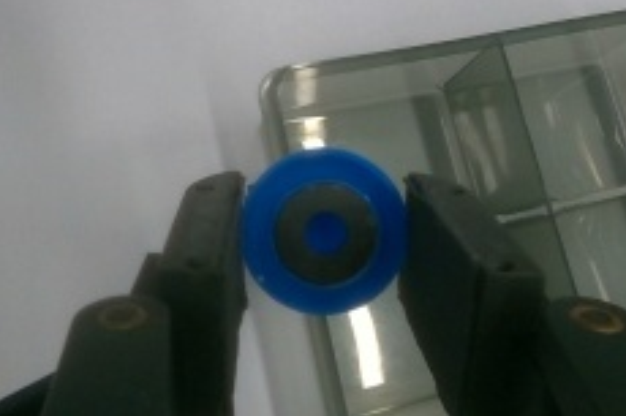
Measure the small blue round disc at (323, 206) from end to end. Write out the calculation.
Physical size ≈ 2.5 cm
Endpoints: (323, 148), (323, 314)
Size in pixels = 314 − 148 = 166 px
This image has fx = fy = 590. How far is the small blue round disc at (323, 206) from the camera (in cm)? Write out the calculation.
Depth = focal length × physical size / size in pixels = 590 × 2.5 / 166 = 8.9 cm
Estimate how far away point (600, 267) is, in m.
0.193
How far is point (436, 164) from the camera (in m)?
0.191
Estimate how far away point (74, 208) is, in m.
0.177
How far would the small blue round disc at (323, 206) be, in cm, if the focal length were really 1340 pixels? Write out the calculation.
Depth = focal length × physical size / size in pixels = 1340 × 2.5 / 166 = 20.2 cm
